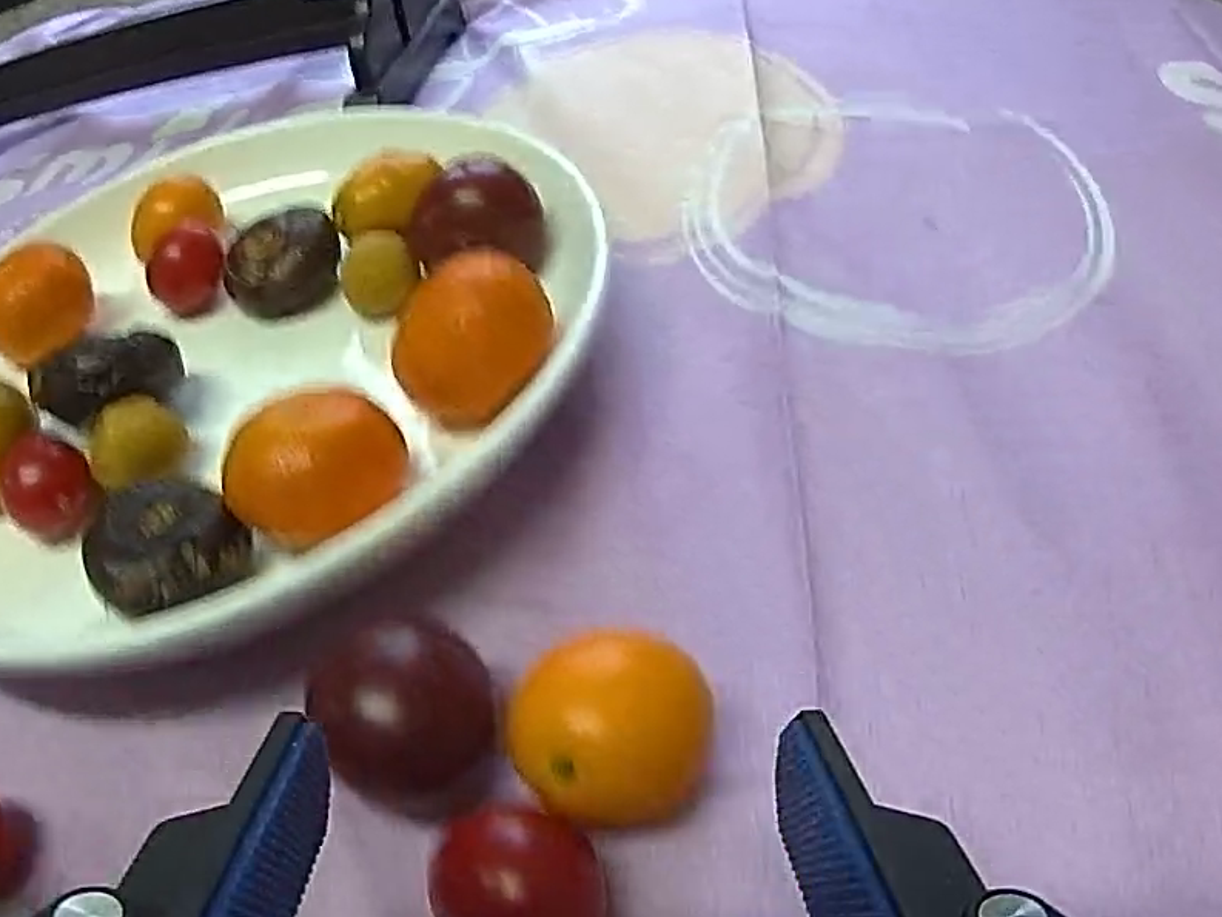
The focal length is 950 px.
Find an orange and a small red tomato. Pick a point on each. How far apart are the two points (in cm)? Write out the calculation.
Orange: at (614, 709), depth ≈ 16.2 cm
Small red tomato: at (520, 897), depth ≈ 14.9 cm
Gap across the image ≈ 3.4 cm
Depth gap = 16.2 - 14.9 = 1.3 cm
Total distance = √(gap across the image² + depth gap²) = √(3.4² + 1.3²) = 3.6 cm
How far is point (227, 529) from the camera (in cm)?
21.2
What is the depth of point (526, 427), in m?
0.209
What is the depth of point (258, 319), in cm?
30.3
